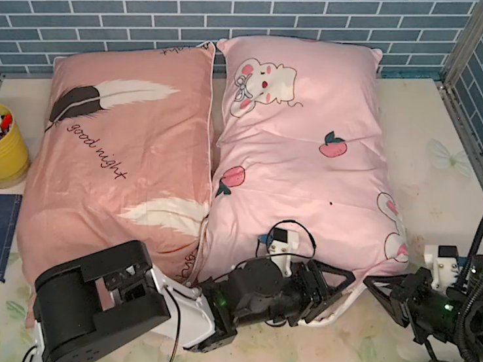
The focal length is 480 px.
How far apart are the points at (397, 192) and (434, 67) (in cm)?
41.8
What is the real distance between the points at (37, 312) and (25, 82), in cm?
83.4
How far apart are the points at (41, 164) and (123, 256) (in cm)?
51.6
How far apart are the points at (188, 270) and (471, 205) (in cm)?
63.4
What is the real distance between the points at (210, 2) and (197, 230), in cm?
52.0
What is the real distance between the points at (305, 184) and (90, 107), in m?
0.496
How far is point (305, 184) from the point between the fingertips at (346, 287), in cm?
18.6
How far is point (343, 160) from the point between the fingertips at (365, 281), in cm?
24.3
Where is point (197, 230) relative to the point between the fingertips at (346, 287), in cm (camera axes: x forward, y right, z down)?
9.8, -24.5, -7.1
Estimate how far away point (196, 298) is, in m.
0.632
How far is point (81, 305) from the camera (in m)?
0.491
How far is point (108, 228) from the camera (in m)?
0.866
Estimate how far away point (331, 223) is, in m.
0.839
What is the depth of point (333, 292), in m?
0.726
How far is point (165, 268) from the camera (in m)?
0.863
